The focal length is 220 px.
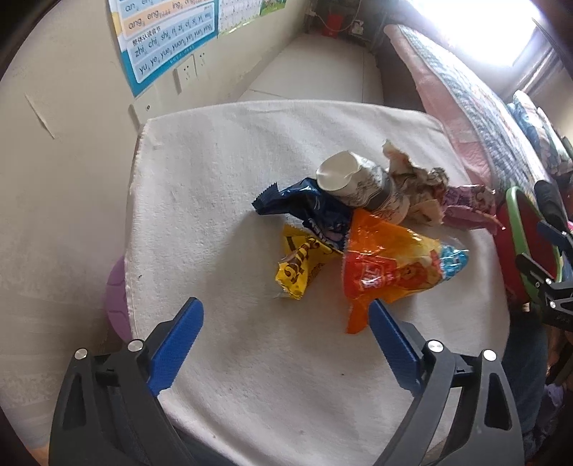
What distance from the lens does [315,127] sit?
10.30 inches

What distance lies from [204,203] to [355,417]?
0.263 metres

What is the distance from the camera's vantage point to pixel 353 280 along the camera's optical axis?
16.7cm

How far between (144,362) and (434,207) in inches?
9.93

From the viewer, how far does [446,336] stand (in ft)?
0.658

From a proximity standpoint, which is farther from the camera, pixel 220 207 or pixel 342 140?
pixel 342 140

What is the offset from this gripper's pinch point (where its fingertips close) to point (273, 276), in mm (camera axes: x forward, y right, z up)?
(63, -11, 4)

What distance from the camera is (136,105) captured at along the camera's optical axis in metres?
0.331

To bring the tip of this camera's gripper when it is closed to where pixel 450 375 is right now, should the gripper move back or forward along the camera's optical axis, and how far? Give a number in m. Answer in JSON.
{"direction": "back", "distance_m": 0.081}

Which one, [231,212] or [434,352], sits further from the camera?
[231,212]

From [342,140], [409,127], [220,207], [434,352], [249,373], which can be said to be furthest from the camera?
[409,127]

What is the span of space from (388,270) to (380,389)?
0.415ft

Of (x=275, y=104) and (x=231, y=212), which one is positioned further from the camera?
(x=275, y=104)

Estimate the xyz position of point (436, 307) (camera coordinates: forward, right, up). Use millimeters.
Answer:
(210, 179, -79)

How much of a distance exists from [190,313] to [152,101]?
54.2cm

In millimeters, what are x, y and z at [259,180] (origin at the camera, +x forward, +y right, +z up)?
(223, -28, 64)

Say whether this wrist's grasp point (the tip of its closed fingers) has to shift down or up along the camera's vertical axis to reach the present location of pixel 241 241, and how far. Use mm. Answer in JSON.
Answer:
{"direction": "up", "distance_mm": 35}

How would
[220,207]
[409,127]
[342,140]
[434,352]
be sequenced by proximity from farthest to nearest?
[409,127] > [342,140] > [220,207] > [434,352]

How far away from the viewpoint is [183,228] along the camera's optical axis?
0.193 meters

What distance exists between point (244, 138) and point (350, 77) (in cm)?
135.8

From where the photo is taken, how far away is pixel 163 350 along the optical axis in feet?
0.223

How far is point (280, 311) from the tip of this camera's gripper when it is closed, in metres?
0.061

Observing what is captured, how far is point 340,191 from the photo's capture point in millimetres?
179

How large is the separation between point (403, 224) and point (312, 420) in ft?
0.762

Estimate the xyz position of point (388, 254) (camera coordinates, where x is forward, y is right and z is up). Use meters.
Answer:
(0.172, 0.086, -0.011)

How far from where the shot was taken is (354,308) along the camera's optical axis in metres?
0.177

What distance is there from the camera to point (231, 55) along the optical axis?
0.606 metres
